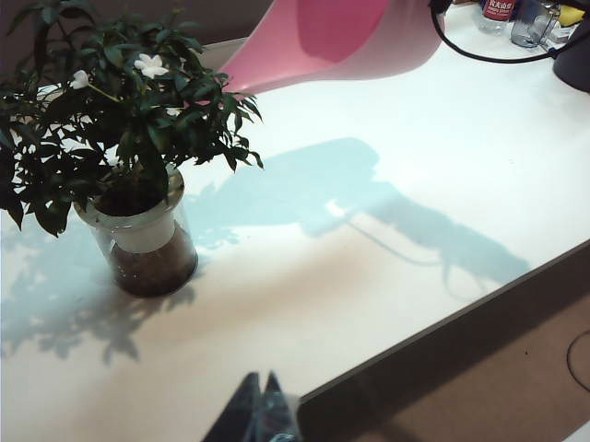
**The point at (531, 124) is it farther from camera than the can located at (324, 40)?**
Yes.

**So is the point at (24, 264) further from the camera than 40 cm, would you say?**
Yes.

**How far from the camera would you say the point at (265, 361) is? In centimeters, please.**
The point at (265, 361) sits about 47.1 cm away.

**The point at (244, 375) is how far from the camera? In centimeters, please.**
The depth is 46.0 cm.

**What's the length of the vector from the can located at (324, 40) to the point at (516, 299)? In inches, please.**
My estimate is 45.6 in.

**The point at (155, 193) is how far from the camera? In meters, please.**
Close to 0.434 m.

